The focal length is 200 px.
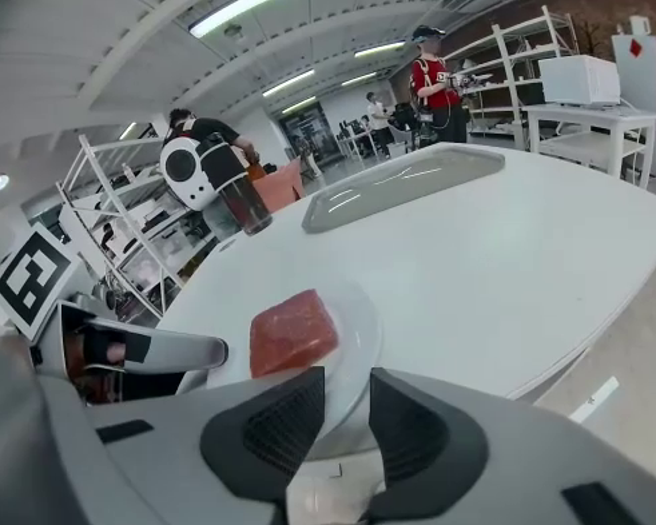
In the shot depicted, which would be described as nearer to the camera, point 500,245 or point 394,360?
point 394,360

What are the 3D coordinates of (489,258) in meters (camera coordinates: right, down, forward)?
(0.130, -0.004, 0.134)

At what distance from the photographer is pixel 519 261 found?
0.385 feet

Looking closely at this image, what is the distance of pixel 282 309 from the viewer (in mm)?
155

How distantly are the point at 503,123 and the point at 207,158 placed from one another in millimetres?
4520

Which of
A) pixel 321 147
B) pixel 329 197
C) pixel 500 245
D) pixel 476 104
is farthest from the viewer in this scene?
pixel 321 147

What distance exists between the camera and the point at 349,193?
42.2 centimetres

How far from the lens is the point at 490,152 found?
0.278 meters

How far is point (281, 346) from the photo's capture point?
13.3cm

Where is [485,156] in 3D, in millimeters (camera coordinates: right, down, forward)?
(286, -201, 286)

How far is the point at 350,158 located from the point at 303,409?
6096 mm

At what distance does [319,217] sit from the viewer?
372 millimetres

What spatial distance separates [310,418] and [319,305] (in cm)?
7.8

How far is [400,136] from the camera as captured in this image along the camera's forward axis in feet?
8.124

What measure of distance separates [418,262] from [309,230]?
203mm

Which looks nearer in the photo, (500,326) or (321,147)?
(500,326)

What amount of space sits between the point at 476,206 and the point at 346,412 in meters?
0.239

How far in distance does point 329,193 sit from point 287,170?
49.65 inches

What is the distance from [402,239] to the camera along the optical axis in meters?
0.207

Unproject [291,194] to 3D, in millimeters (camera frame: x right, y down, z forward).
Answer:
(-304, -565, 1640)

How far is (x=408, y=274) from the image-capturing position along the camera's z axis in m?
0.164

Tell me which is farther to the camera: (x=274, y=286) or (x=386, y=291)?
(x=274, y=286)

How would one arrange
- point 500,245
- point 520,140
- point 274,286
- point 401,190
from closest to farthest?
point 500,245 → point 274,286 → point 401,190 → point 520,140
